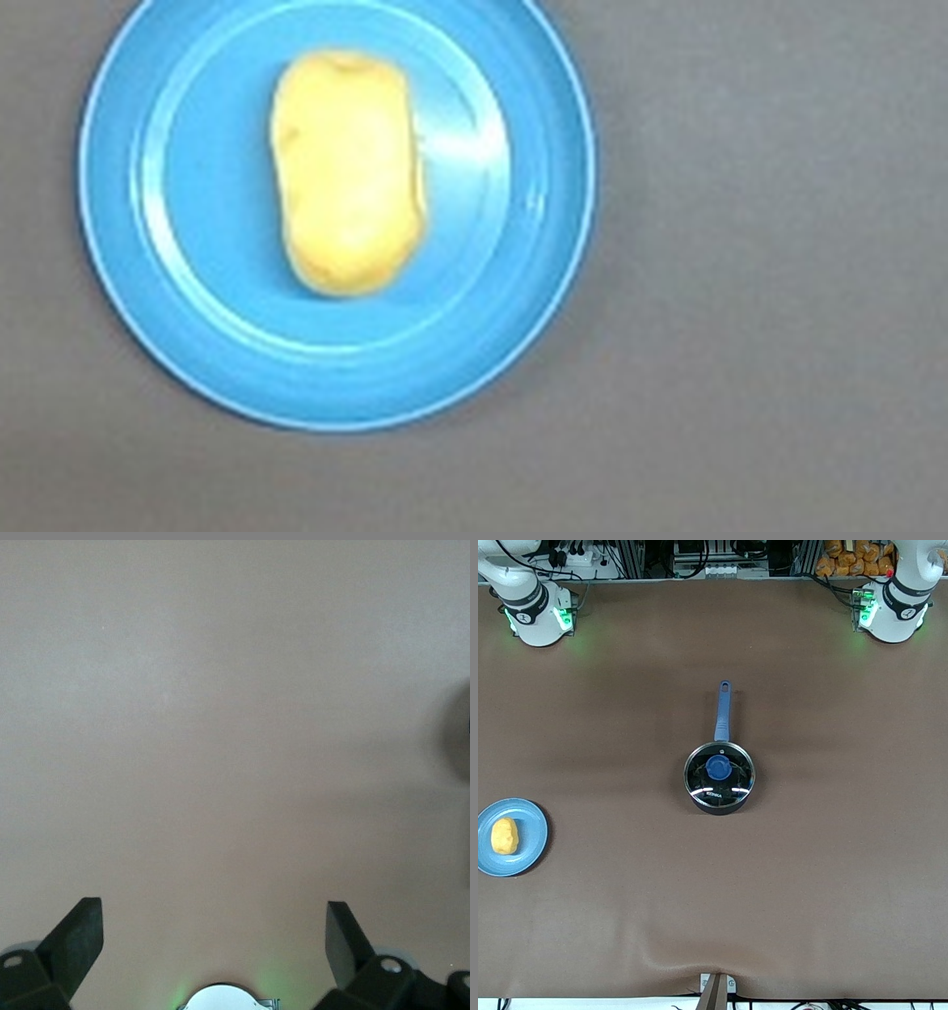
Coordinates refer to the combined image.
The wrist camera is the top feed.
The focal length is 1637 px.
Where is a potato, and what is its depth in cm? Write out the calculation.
Position in the image: (351, 171)
Edges: (334, 54), (361, 293)
Span in the image = √((361 − 334)² + (293 − 54)²) = 241 px
True span ≈ 8.9 cm
Depth = focal length × true span / span in the image = 1637 × 8.9 / 241 = 60.5 cm
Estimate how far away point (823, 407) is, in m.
0.639
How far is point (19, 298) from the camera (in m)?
0.654
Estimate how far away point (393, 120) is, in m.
0.601
